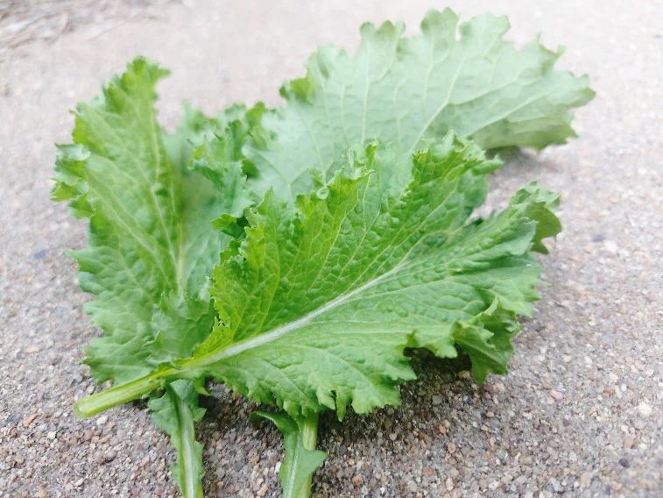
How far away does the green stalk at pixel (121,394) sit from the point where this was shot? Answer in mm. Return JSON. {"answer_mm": 416}
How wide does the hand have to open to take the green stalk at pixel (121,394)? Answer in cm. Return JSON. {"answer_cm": 0.7}
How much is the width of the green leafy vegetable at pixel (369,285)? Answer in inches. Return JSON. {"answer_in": 3.2}
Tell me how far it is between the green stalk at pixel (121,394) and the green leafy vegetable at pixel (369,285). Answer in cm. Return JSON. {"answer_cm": 10.6}
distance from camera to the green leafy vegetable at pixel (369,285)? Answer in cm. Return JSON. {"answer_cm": 41.8}
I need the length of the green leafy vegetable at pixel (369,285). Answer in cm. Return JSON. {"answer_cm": 19.7}
